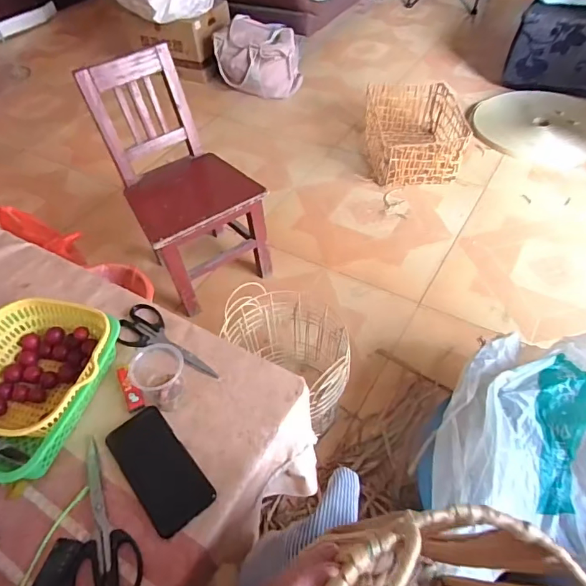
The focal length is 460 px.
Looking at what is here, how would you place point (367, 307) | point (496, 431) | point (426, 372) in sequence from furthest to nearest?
point (367, 307) > point (426, 372) > point (496, 431)

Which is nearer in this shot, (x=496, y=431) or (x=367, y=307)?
(x=496, y=431)

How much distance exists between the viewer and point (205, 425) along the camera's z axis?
0.622 meters

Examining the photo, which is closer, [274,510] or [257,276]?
[274,510]

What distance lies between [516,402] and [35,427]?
754 mm

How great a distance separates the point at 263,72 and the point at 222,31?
0.910 ft

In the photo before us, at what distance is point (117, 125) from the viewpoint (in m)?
1.166

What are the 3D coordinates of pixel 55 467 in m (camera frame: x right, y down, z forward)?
(-0.304, 0.224, 0.594)

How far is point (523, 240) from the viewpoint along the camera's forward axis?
1.440 meters

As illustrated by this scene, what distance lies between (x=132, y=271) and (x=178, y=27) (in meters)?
1.496

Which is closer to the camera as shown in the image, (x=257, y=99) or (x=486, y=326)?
(x=486, y=326)

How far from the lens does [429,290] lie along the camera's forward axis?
131.4 cm

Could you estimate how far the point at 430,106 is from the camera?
1731mm

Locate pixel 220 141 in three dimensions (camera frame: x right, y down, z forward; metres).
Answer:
(-0.287, -0.603, 1.847)

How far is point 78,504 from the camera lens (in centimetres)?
56.3

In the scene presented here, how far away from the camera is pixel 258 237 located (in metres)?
1.255

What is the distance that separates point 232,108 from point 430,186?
960 millimetres

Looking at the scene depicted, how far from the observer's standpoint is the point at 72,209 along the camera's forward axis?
5.180 feet

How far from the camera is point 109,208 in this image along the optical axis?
5.201 ft

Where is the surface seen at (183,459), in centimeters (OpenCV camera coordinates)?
(-13.9, 21.1, 58.9)

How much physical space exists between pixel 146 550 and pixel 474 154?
5.351ft

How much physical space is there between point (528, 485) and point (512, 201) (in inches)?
40.55

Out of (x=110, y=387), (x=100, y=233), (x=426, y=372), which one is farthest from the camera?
(x=100, y=233)
